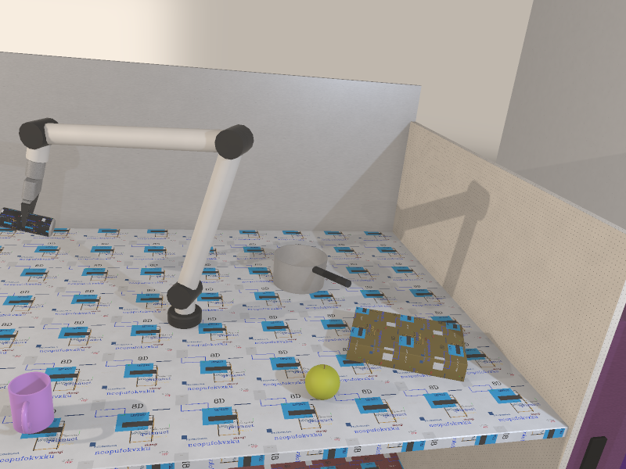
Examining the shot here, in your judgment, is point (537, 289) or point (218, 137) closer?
point (218, 137)

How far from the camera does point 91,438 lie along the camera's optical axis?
41.15 inches

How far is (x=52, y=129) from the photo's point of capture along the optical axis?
1.339 meters

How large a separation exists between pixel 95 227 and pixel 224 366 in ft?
3.157

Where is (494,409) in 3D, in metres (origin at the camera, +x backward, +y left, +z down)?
(-1.247, -0.420, 0.405)

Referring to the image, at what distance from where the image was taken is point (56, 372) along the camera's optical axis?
3.982 feet

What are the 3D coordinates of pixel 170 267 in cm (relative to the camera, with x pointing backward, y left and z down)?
(-174.6, 46.1, 10.8)

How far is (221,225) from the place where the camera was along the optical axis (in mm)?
2076

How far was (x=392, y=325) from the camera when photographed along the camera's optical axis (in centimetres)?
145.0

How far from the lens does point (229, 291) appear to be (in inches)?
64.42

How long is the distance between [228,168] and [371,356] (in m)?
0.585

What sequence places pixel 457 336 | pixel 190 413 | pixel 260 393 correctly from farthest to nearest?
pixel 457 336
pixel 260 393
pixel 190 413

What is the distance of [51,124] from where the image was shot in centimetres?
135.0

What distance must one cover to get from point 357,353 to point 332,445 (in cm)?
30.6

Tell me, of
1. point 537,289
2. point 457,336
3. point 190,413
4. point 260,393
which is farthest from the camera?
point 457,336

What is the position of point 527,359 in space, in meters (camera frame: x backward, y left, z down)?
(-1.366, -0.543, 0.319)

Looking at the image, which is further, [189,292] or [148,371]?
[189,292]

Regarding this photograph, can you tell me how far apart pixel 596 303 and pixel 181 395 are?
2.997 ft

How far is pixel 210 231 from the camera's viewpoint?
132.9cm

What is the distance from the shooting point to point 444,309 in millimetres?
1667

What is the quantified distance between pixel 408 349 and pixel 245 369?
0.406 m

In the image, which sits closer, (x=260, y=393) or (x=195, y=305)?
(x=260, y=393)

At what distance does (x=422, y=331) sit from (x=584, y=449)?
1.117 metres
